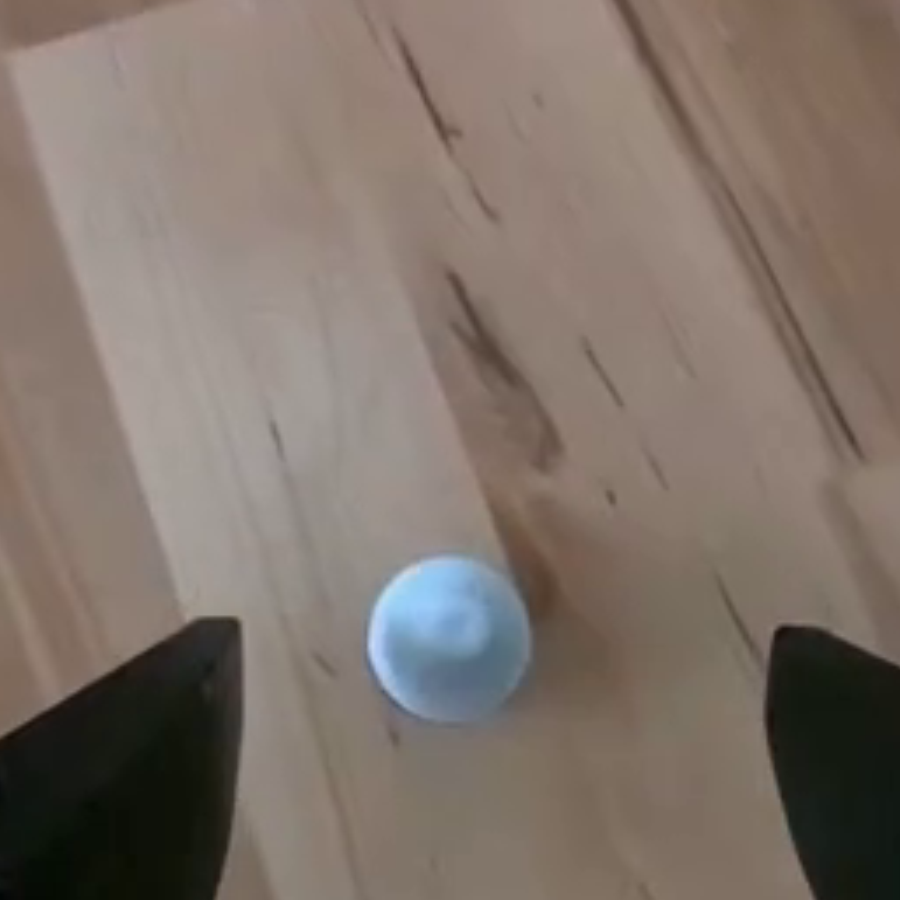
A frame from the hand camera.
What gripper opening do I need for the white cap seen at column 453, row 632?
~1.7 centimeters
